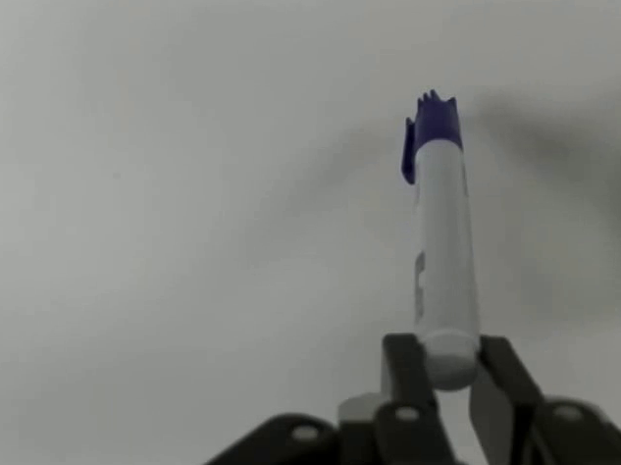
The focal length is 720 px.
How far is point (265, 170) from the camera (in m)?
0.304
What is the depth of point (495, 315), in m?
0.314
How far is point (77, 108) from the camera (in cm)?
30.5
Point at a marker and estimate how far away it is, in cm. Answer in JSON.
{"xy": [445, 295], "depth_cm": 17.0}
